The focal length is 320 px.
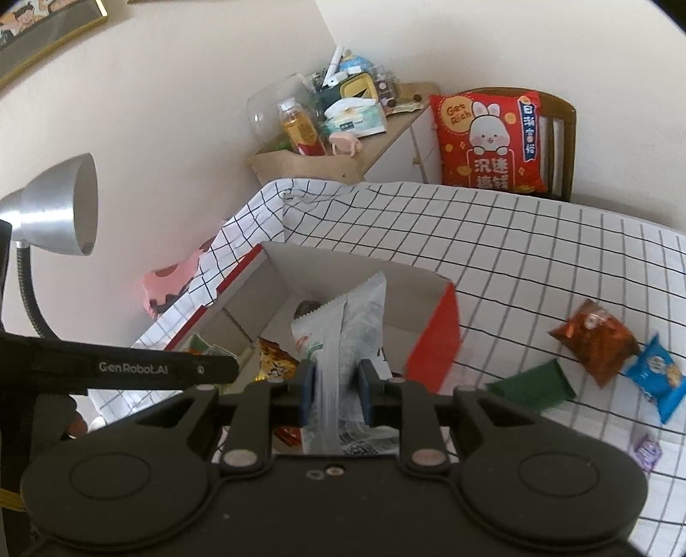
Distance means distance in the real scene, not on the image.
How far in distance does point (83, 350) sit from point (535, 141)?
3.584 ft

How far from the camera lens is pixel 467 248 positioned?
432 mm

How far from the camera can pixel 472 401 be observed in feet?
0.26

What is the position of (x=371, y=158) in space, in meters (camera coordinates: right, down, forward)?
(0.078, -0.304, 0.681)

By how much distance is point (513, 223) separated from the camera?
16.96 inches

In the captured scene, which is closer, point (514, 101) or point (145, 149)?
point (145, 149)

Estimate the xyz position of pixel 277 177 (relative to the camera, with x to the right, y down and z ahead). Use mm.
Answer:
(-155, -297, 784)

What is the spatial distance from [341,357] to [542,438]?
0.09 m

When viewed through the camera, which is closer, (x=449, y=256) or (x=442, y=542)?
(x=442, y=542)

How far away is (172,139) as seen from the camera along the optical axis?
0.63 meters

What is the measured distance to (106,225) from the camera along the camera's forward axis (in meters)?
0.56

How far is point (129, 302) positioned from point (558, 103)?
4.209 feet

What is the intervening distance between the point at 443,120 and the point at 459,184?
22.3 cm

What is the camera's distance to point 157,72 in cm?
53.4

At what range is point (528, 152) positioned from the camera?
0.78m

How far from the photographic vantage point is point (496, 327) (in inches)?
13.22

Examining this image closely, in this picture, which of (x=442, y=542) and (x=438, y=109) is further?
(x=438, y=109)
